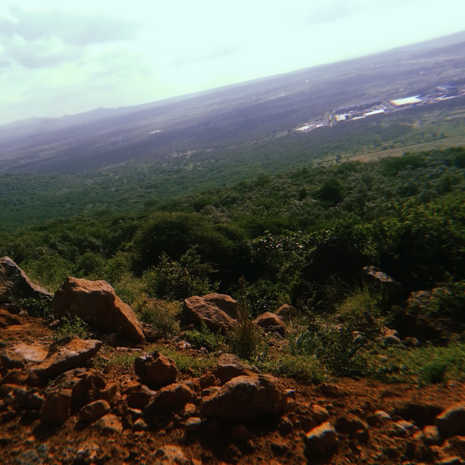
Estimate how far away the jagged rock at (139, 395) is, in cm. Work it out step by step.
Opposite edges: (125, 388), (148, 403)
Real span ≈ 22.1 cm
Apparent span = √((148 − 125)² + (403 − 388)²) = 27 px
Focal length ≈ 370 px
Distance from the camera = focal length × real span / apparent span = 370 × 22.1 / 27 = 302.9 cm
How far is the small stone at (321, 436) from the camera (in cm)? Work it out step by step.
Opposite edges: (325, 421), (325, 455)
Real span ≈ 21.8 cm
Apparent span = 455 − 421 = 34 px
Distance from the camera = focal length × real span / apparent span = 370 × 21.8 / 34 = 237.2 cm
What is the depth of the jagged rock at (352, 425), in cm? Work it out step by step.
Opposite edges: (334, 426), (366, 423)
Real span ≈ 22.5 cm
Apparent span = √((366 − 334)² + (426 − 423)²) = 32 px
Distance from the camera = focal length × real span / apparent span = 370 × 22.5 / 32 = 260.2 cm
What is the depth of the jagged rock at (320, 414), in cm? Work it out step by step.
Opposite edges: (318, 404), (318, 424)
Real span ≈ 14.4 cm
Apparent span = 424 − 404 = 20 px
Distance from the camera = focal length × real span / apparent span = 370 × 14.4 / 20 = 266.4 cm
